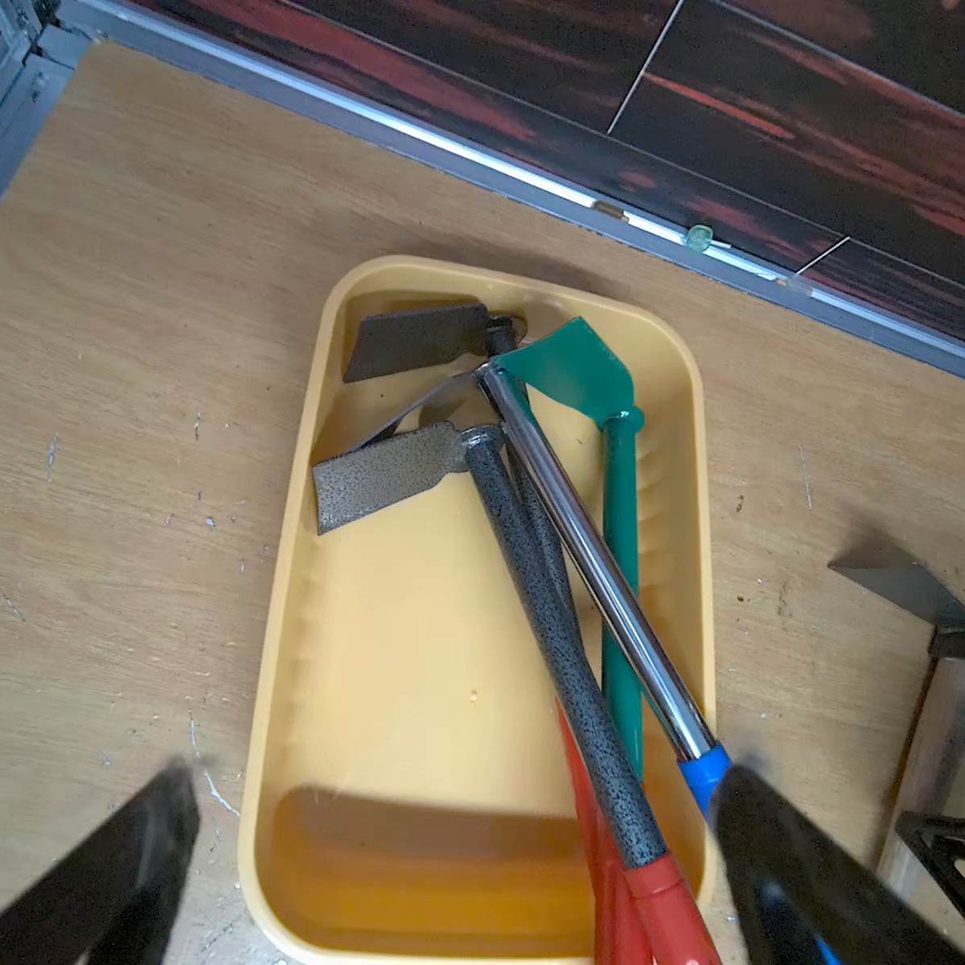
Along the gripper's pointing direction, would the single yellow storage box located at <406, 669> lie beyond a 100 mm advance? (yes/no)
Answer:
yes
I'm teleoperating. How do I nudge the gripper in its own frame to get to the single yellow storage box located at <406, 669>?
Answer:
left: 2.2 cm, down: 16.4 cm, forward: 19.5 cm
